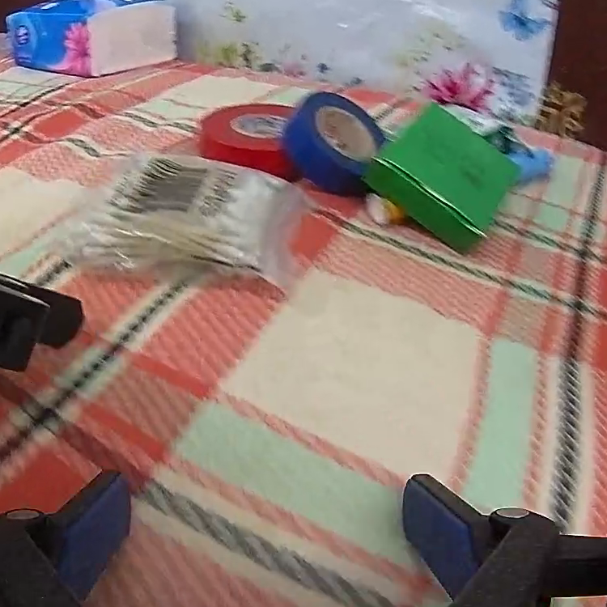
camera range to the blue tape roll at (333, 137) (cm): 28.5
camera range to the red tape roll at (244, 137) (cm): 30.7
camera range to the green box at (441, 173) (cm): 25.8
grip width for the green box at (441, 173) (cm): 5.7
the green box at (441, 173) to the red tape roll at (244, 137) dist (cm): 11.0
